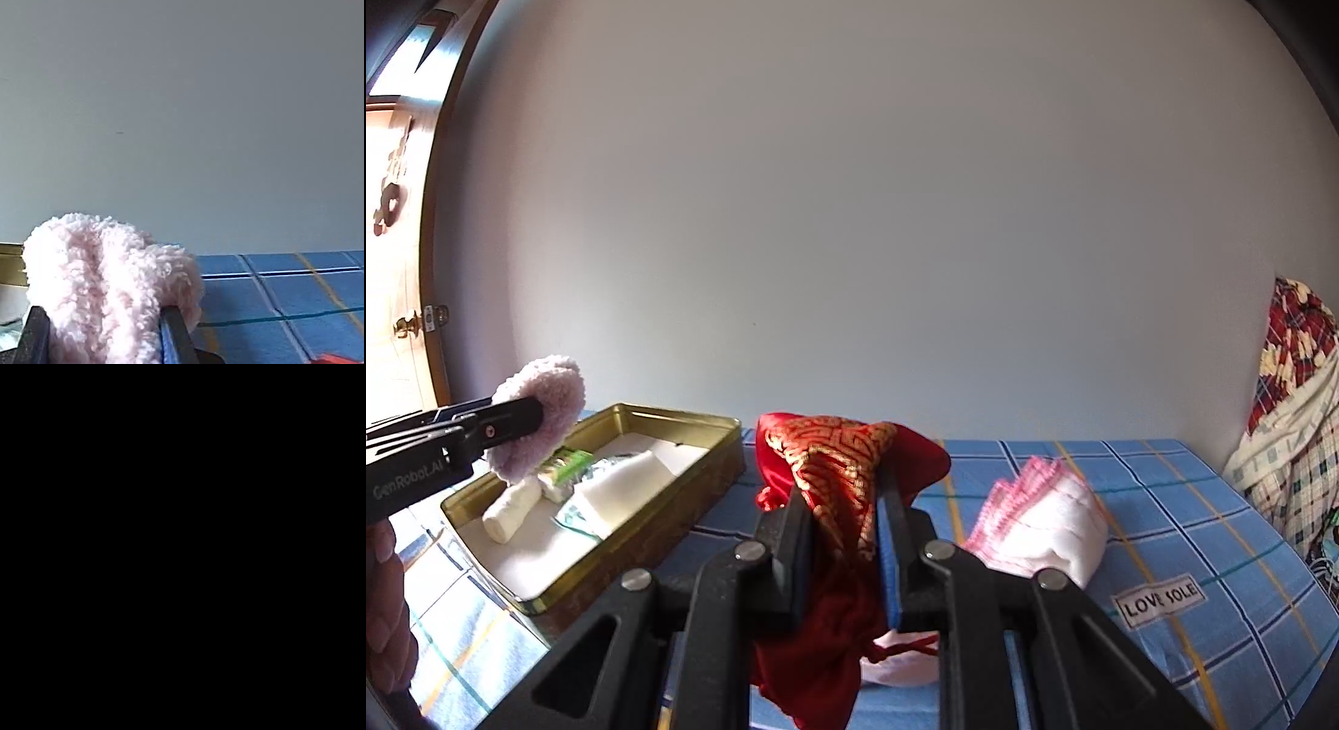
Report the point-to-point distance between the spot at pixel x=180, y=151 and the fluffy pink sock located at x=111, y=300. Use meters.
Around 0.329 m.
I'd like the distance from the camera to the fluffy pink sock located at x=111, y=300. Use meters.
Around 0.109 m.
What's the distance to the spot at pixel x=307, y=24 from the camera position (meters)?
Around 0.422 m.
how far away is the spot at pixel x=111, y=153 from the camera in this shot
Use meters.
Around 0.413 m.
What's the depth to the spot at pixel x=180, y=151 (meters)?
Around 0.431 m.
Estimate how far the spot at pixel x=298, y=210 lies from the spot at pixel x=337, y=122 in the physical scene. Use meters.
Around 0.115 m.
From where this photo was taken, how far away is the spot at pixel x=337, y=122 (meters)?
Around 0.468 m.
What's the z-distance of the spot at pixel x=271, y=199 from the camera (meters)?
Around 0.477 m.
